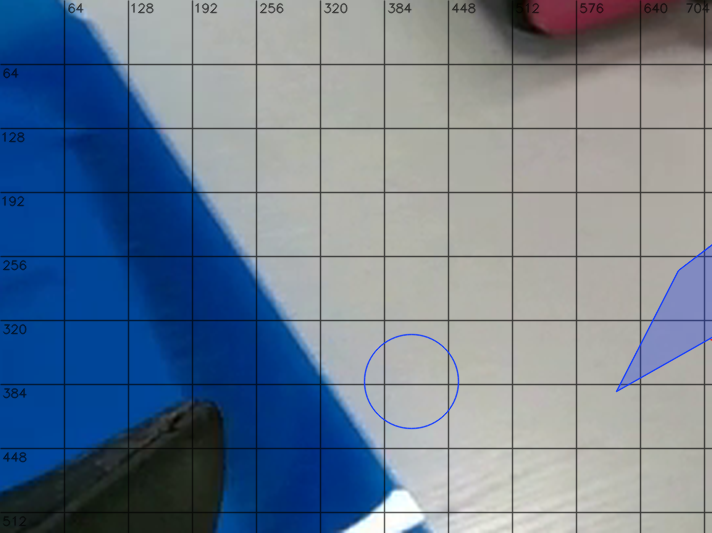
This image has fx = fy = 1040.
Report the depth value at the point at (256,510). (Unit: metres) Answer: 0.368
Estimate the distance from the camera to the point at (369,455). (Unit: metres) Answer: 0.378
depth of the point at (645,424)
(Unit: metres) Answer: 0.392
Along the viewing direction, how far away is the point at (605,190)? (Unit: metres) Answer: 0.456
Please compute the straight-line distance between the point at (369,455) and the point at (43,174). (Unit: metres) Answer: 0.179
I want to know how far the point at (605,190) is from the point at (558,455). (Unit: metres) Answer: 0.132
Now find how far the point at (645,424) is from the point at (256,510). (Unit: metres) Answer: 0.151
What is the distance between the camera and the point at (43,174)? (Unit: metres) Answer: 0.443
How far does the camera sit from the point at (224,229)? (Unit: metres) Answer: 0.437
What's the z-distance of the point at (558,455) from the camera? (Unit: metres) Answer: 0.386
